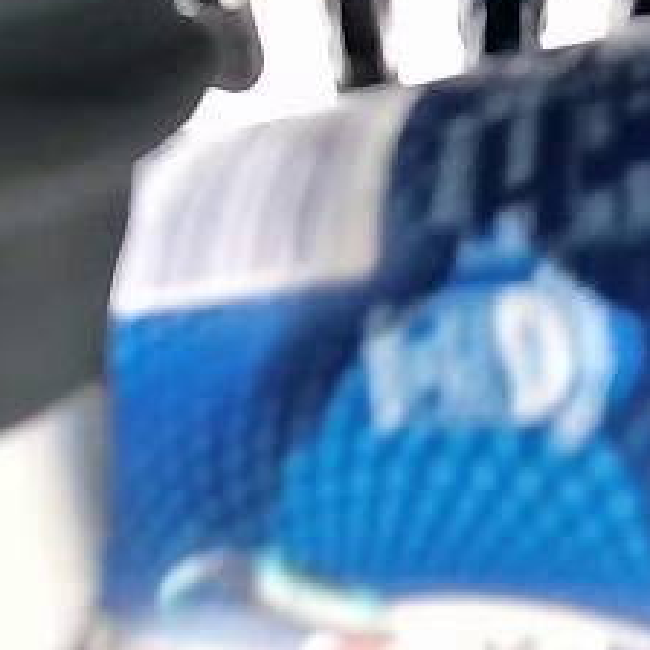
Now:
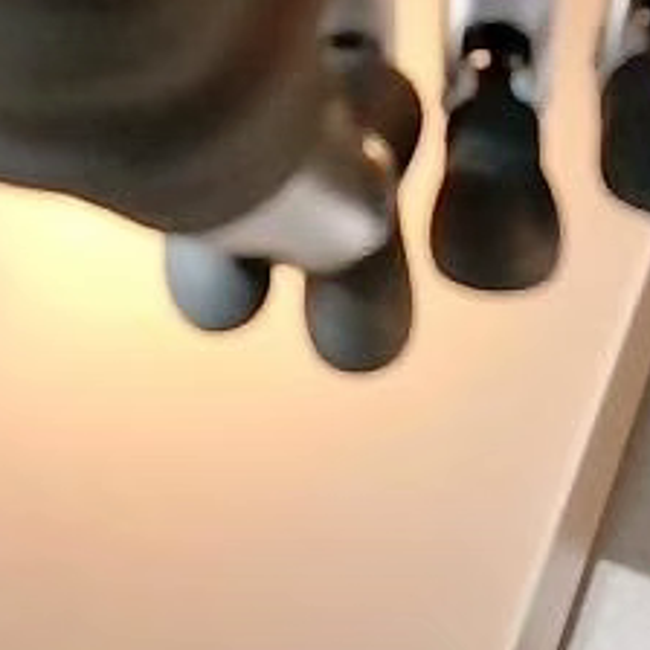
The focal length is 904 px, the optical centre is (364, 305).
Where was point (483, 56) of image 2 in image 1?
moved
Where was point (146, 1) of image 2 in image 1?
on the gripper
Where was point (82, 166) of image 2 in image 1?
on the gripper
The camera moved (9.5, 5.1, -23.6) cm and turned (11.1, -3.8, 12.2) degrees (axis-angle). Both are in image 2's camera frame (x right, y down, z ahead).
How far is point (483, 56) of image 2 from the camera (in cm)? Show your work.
In image 1: it moved, so can't triangulate
Depth by eye ≈ 13.1 cm
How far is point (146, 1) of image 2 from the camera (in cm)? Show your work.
In image 1: it moves with the camera, so can't triangulate
Depth by eye ≈ 5.6 cm
